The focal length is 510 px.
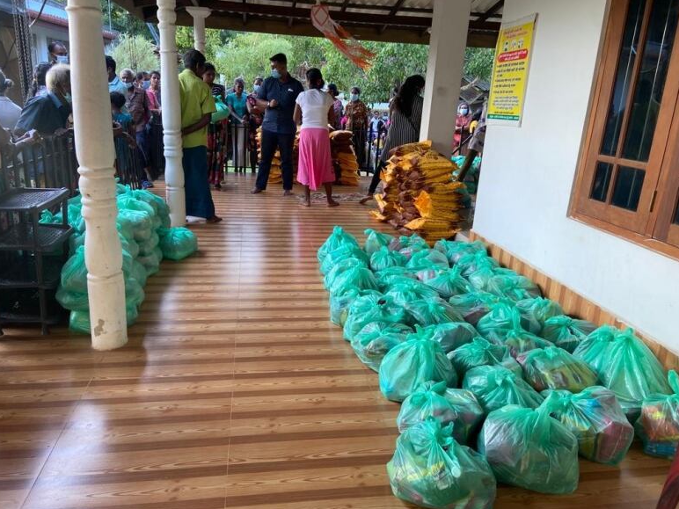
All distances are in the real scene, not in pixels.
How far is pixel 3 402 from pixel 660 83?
145 inches

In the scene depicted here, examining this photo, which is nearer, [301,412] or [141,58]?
[301,412]

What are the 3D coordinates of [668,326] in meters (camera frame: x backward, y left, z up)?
(-2.60, -1.67, -0.37)

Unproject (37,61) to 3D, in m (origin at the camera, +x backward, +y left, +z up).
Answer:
(-14.02, 8.30, 5.31)

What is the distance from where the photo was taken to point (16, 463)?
1.96 metres

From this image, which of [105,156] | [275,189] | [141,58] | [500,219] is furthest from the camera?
[141,58]

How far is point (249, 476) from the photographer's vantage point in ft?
6.44

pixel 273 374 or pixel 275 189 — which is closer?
pixel 273 374

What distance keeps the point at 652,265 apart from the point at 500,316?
2.73 ft

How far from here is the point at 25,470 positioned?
1925 millimetres

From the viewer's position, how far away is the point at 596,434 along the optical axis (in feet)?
6.93

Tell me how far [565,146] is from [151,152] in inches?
247

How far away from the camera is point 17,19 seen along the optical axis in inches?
364

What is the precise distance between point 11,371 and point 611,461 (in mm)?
2836

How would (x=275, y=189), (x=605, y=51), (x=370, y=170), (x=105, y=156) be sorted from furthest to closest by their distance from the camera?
(x=370, y=170)
(x=275, y=189)
(x=605, y=51)
(x=105, y=156)

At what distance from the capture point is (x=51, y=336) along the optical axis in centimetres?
294

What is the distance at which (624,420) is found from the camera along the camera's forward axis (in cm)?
214

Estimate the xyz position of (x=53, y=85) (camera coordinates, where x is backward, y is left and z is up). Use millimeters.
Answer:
(-4507, 2528, 1491)

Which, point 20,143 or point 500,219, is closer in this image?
point 20,143

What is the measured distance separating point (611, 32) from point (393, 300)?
2096 millimetres

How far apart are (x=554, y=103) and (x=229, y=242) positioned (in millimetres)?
3112

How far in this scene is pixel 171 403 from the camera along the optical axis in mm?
2397

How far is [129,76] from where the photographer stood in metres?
7.61
